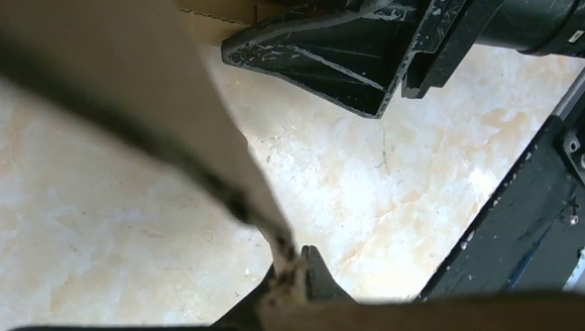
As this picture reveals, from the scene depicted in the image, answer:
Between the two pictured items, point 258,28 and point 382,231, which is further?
point 382,231

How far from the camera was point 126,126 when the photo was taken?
22.8 cm

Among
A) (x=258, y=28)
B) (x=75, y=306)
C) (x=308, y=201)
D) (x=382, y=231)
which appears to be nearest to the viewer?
(x=258, y=28)

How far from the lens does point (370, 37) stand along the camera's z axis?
184mm

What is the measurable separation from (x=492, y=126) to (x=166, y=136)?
24.9 cm

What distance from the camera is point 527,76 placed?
1.180 feet

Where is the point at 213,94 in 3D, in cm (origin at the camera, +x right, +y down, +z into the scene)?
(-4.4, -3.9, 24.8)

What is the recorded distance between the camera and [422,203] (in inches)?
12.29

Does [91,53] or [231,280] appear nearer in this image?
[91,53]

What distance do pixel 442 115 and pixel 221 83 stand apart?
0.166 m

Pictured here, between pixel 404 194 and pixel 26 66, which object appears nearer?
pixel 26 66

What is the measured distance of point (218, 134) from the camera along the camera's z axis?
249 mm

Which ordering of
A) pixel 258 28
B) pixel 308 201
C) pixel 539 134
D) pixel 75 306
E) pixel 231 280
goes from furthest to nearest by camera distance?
pixel 539 134, pixel 308 201, pixel 231 280, pixel 75 306, pixel 258 28

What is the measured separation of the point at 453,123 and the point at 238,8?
0.595ft

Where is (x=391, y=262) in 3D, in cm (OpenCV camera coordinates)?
(7.0, 6.8, 30.0)

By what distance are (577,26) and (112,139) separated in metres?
0.212

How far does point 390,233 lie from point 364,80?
0.138 meters

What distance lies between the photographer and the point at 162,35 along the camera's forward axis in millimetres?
237

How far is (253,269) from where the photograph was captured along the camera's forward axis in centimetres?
25.6

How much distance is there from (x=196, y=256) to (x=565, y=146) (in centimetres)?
32.1

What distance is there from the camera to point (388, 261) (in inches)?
11.78

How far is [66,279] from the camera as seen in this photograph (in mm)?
214

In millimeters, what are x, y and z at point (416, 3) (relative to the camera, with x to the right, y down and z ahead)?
(44, -57, 157)
